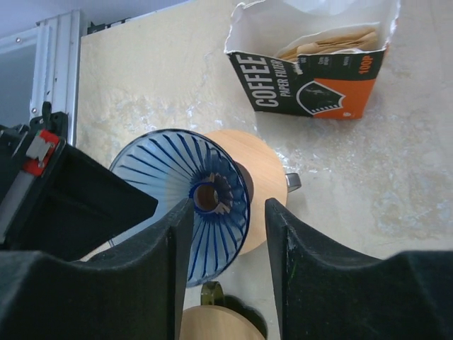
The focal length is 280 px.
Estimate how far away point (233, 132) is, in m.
0.27
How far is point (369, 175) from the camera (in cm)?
31.8
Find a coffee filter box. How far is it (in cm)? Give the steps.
Location: (307, 57)
Edge pixels: (230, 59), (382, 59)
Apparent span = 382 - 230 = 152 px
Real span ≈ 12.8 cm
Depth = focal length · real span / apparent span = 280 · 12.8 / 152 = 23.6 cm
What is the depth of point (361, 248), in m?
0.30
